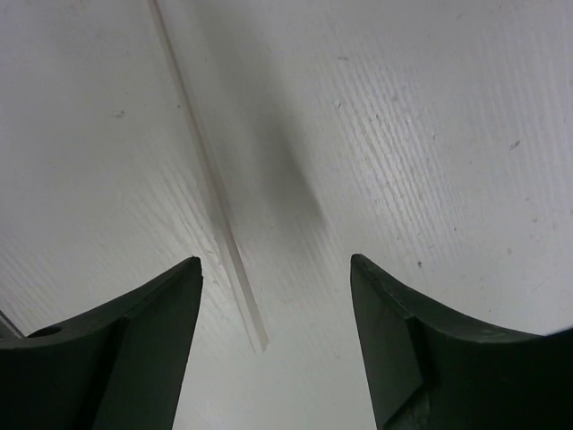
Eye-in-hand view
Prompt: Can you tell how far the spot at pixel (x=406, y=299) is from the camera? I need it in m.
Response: I'd say 0.093 meters.

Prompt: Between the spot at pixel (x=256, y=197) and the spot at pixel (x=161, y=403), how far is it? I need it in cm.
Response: Best guess: 9.7 centimeters.

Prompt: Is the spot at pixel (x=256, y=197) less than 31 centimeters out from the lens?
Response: yes

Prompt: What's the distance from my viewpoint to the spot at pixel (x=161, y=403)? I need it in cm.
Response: Depth: 10.1 centimeters.

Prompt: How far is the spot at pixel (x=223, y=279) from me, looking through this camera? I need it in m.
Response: Approximately 0.187 meters.

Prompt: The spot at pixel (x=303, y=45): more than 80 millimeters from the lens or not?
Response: yes

